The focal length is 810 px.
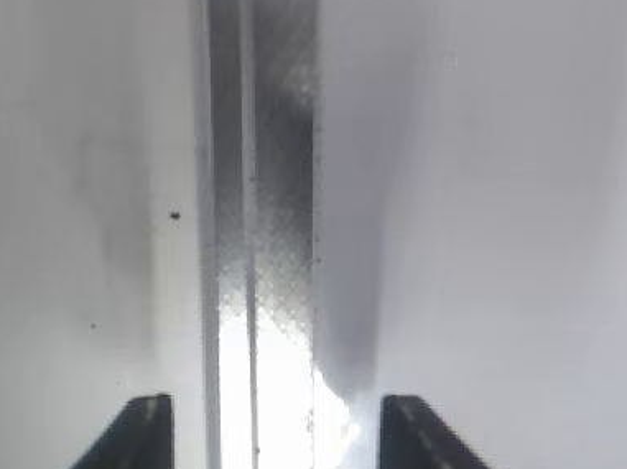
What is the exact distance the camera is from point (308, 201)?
0.136 metres

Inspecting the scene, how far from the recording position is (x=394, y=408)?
0.116 metres

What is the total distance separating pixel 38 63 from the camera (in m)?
0.126

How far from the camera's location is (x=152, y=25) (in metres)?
0.127

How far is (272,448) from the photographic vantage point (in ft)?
0.490

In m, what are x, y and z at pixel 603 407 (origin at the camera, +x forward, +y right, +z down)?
(0.157, 0.054, 0.032)

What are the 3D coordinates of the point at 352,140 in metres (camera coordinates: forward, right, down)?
(0.135, 0.006, -0.015)

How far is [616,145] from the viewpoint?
0.142m

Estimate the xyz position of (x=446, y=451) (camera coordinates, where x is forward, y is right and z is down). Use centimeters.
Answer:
(10.0, 1.6, 2.6)

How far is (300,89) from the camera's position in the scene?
0.426ft

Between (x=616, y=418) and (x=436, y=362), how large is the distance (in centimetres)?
3.7

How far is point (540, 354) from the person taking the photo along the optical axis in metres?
0.152

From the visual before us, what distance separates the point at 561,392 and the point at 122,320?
3.22 inches

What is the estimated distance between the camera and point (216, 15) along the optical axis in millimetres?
126

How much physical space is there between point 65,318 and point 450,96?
7.6 cm

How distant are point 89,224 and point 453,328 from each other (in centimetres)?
6.7

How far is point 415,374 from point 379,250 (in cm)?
2.5

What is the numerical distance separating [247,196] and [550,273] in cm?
5.6
